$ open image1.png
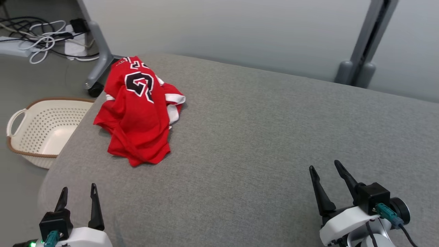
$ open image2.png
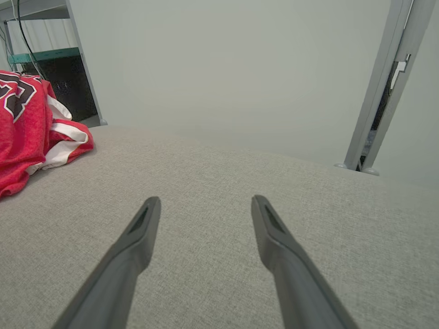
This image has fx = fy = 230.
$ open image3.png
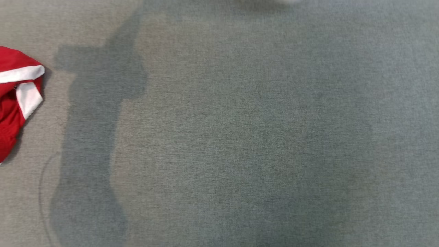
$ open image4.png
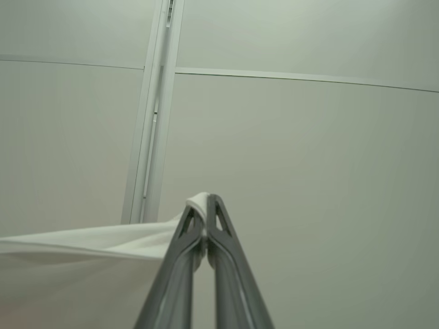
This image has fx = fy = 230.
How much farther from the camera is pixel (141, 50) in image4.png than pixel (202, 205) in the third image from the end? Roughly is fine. 0.24 meters
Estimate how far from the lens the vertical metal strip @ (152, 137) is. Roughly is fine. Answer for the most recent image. 0.48 meters
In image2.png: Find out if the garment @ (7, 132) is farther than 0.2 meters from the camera yes
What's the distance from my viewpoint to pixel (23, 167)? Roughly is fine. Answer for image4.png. 0.45 meters
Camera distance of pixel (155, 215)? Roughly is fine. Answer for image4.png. 0.44 meters
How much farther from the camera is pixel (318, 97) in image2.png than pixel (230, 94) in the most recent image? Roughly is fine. 0.10 meters
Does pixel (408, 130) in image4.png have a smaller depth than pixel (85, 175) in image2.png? no
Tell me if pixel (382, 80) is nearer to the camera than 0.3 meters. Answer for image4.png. no
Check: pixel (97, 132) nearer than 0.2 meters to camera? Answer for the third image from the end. no
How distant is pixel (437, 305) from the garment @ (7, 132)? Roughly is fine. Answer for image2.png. 0.50 meters
